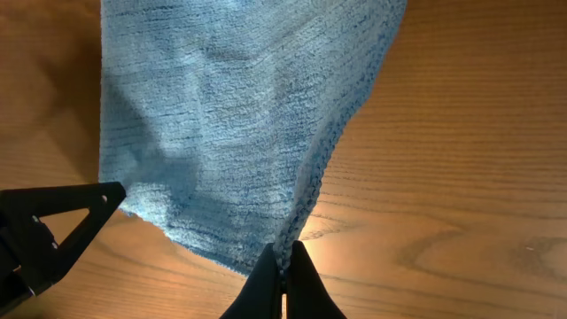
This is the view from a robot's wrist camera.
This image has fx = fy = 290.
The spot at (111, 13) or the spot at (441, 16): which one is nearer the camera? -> The spot at (441, 16).
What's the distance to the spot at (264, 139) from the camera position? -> 22.4 cm.
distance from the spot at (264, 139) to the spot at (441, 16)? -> 15.3 cm.
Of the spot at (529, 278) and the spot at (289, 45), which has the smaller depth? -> The spot at (289, 45).
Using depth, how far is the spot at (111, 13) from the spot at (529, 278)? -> 41.3 cm.
